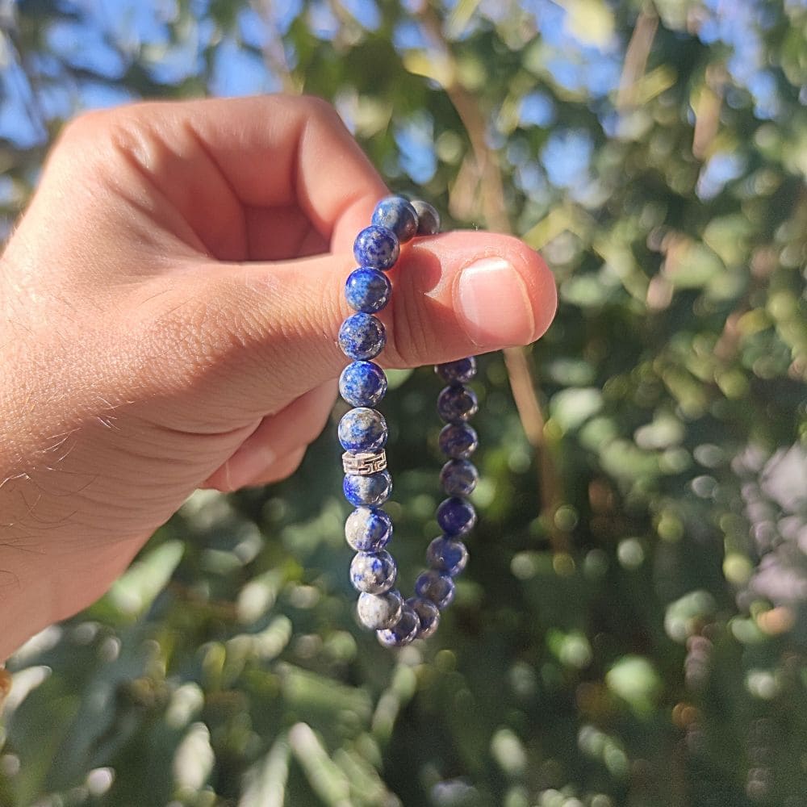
Query: What size is the lapis lazuli bracelet at column 374, row 435 along its longest edge?
[A] 152 mm [B] 75 mm
Result: [B]
Query: What is the Euclidean distance between the blue bead at column 362, row 430 and the round gemstone bead at column 367, row 488? Give it in mm.
Result: 11 mm
